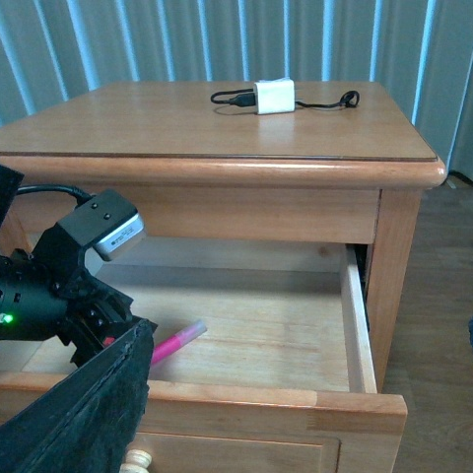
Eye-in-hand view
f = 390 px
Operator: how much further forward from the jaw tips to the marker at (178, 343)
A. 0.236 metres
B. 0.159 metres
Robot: A. 0.236 metres
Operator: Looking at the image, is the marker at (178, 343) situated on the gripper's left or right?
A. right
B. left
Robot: B. left
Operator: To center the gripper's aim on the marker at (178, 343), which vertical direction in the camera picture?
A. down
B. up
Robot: A. down
